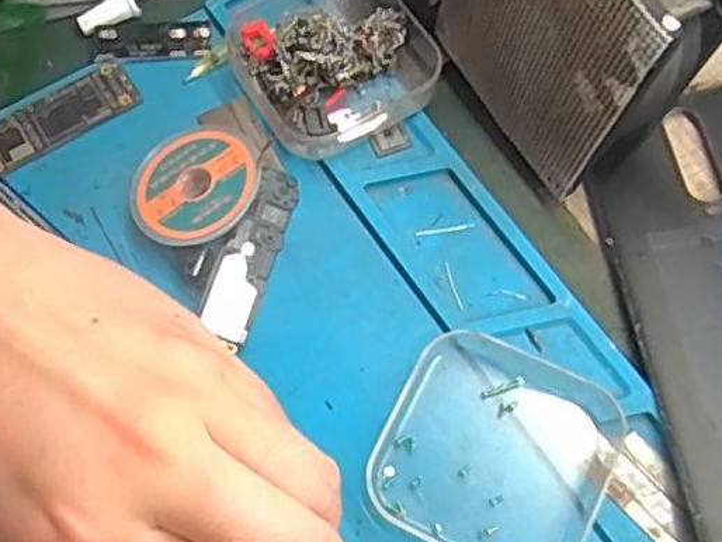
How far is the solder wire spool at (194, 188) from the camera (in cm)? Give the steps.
Edges: (131, 190), (258, 189)
Actual size ≈ 4.3 cm
Size in the image = √((258 - 131)² + (190 - 189)²) = 127 px
Focal length ≈ 780 px
Distance = focal length · actual size / size in the image = 780 · 4.3 / 127 = 26.4 cm
